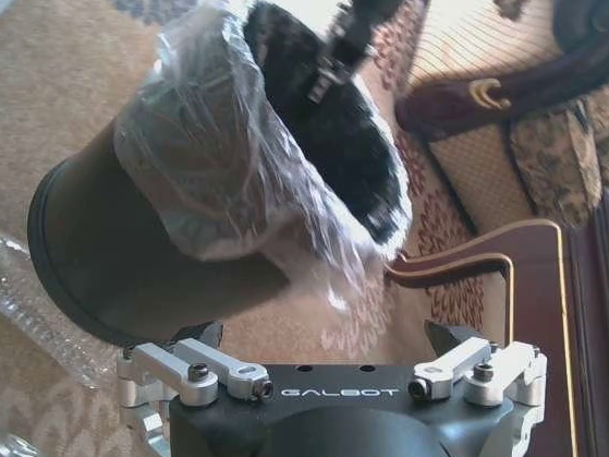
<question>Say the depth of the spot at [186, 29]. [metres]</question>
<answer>roughly 0.265 metres</answer>
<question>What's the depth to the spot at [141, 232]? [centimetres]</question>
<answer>roughly 30.1 centimetres</answer>
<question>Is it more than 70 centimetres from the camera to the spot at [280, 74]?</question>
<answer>no</answer>
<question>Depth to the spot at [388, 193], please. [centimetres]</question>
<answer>roughly 39.9 centimetres</answer>
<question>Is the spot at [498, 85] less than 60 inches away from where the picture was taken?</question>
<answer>yes</answer>
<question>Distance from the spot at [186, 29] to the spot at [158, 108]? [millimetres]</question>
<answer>roughly 52 millimetres</answer>
